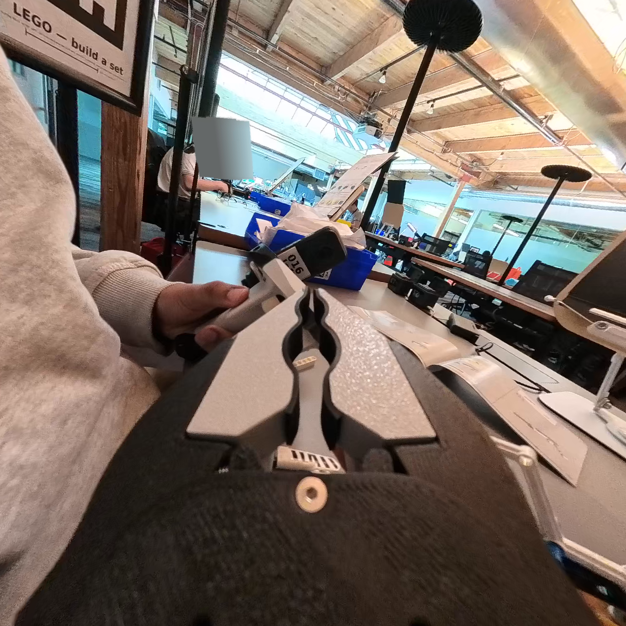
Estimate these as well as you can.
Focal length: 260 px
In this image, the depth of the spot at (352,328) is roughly 10.1 cm.
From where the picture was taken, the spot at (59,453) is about 11.3 cm away.
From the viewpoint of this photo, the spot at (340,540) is 4.4 cm away.
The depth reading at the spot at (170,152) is 184.4 cm.
